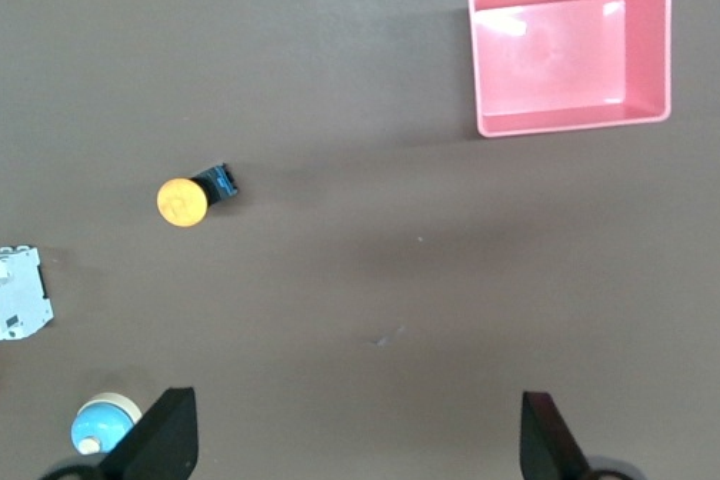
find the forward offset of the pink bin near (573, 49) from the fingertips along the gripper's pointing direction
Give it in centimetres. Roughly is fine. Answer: 32
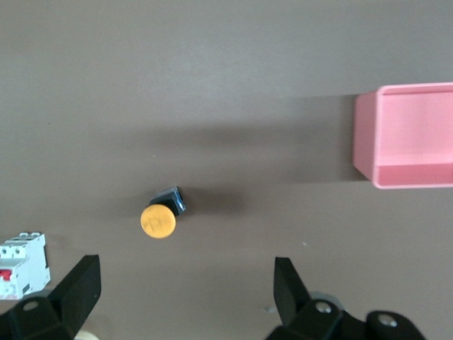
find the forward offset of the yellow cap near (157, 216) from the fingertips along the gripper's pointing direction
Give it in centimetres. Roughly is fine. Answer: 16
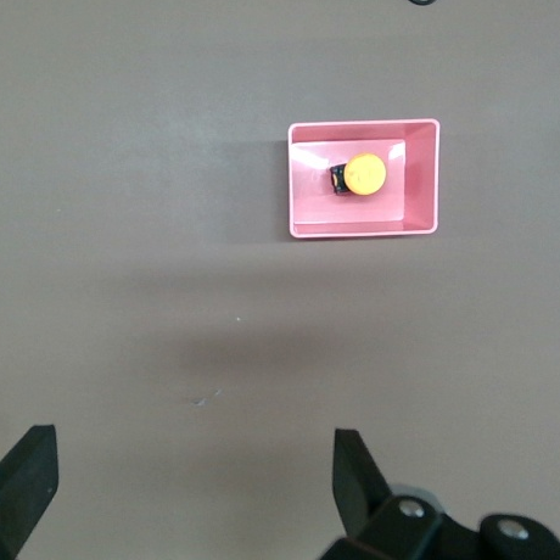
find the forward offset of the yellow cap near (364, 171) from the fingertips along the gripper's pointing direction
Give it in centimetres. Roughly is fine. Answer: 29
